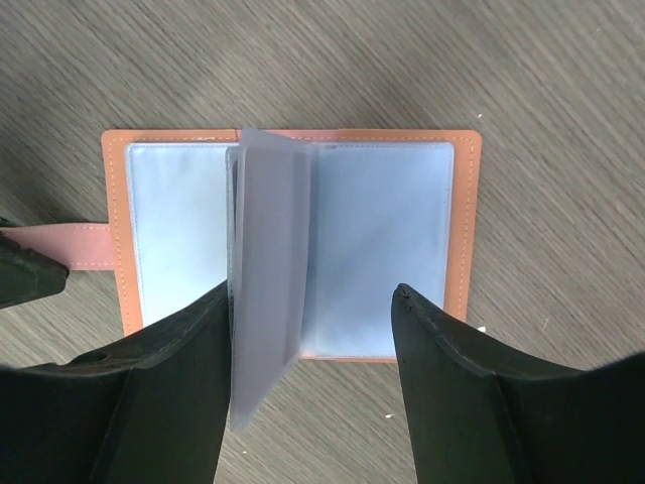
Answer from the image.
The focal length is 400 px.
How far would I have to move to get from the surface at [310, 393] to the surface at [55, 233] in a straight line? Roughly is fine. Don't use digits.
One hundred forty millimetres
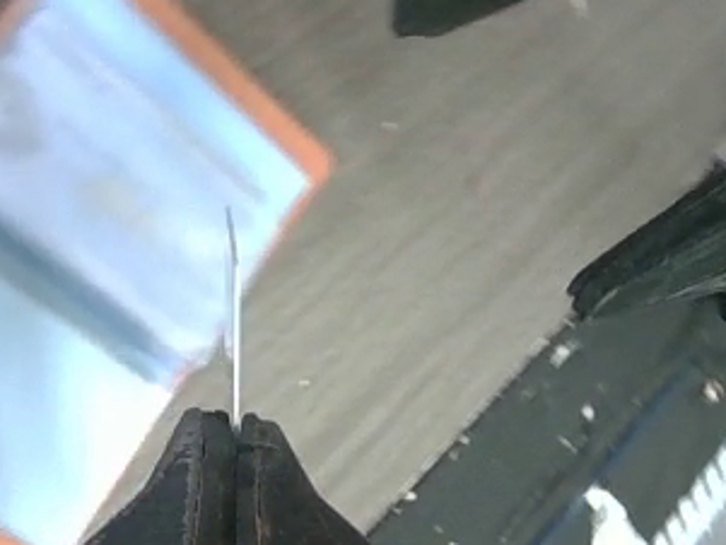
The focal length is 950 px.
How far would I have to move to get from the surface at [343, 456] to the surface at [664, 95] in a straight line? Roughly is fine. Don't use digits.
Two hundred sixteen millimetres
